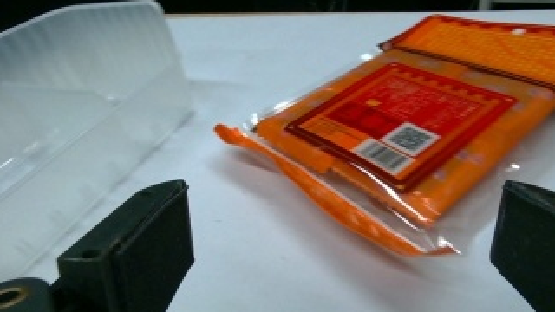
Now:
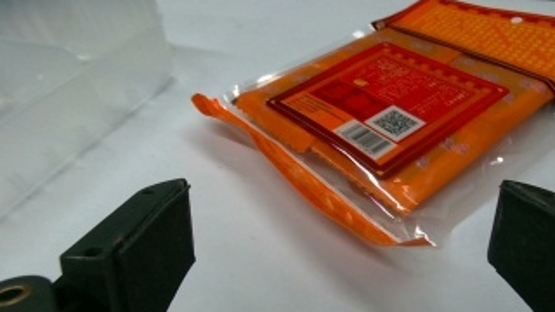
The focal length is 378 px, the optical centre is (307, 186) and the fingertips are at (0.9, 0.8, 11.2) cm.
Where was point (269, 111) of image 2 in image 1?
[288, 136]
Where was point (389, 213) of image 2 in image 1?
[412, 225]
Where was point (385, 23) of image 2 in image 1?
[391, 44]
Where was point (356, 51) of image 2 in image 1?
[366, 73]
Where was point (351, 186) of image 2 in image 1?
[373, 202]
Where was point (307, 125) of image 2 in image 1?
[326, 147]
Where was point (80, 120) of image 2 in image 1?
[111, 157]
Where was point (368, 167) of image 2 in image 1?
[388, 182]
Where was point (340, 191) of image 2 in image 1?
[363, 207]
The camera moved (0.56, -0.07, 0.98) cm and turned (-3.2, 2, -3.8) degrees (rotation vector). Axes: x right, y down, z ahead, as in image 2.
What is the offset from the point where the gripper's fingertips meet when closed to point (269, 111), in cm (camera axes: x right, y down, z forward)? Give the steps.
Same point in image 1: (288, 136)
Lens distortion: small
Corrected for the turn = (288, 136) rotated by (3.2, -2, 3.8) degrees = (279, 113)
Shift in x = 279 − 269 = 10 px
Pixels from centre = 279 − 307 = -28 px
Depth = (focal length × move right − pixels from centre × move ahead) ÷ shift = (378 × 0.56 − (-28) × 0.98) ÷ 10 = (211.68 − (-27.44)) ÷ 10 = 239.12 ÷ 10 = 23.9 cm
Right of the camera = (x − centre x) × depth ÷ focal length = (269 − 307) × 23.9 ÷ 378 = -2.4 cm
Down from the camera = (y − centre y) × depth ÷ focal length = (111 − 186) × 23.9 ÷ 378 = -4.7 cm
Offset = (right, down, depth) − fingertips = (-2.4, -4.7, 23.9) − (0.9, 0.8, 11.2) = (-3.3, -5.5, 12.7) cm
Between the fingers? no
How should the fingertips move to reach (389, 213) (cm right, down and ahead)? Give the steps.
Same point in image 1: (412, 225)
Lens distortion: small
Corrected for the turn = (412, 225) rotated by (3.2, -2, 3.8) degrees = (395, 210)
Shift in x = 395 − 389 = 6 px, too small to triangulate
Depth ≈ 18.2 cm
Right of the camera = (x − centre x) × depth ÷ focal length = (389 − 307) × 18.2 ÷ 378 = 3.9 cm
Down from the camera = (y − centre y) × depth ÷ focal length = (213 − 186) × 18.2 ÷ 378 = 1.3 cm
Offset = (right, down, depth) − fingertips = (3.9, 1.3, 18.2) − (0.9, 0.8, 11.2) = (3.0, 0.5, 7.0) cm
Between the fingers? no
